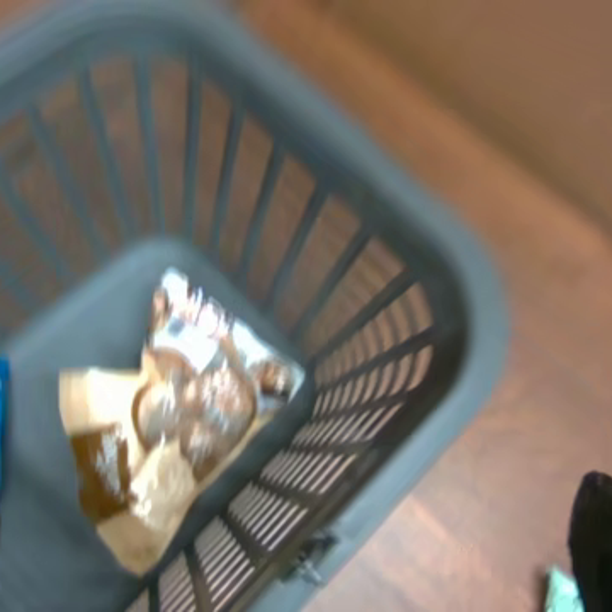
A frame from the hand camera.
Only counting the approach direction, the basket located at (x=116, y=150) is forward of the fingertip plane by 31.3 centimetres.
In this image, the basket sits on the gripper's left.
